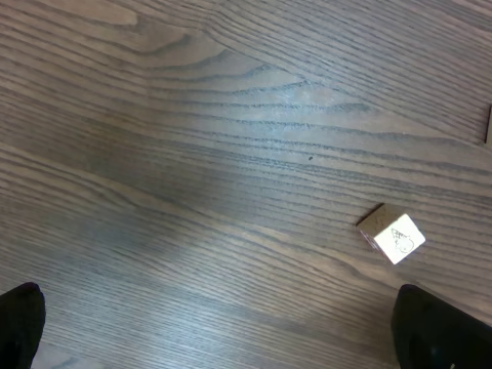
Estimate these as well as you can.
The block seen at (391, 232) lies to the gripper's right.
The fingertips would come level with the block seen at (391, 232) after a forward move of 14 cm.
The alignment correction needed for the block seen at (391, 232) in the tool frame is 13 cm right and 7 cm down.
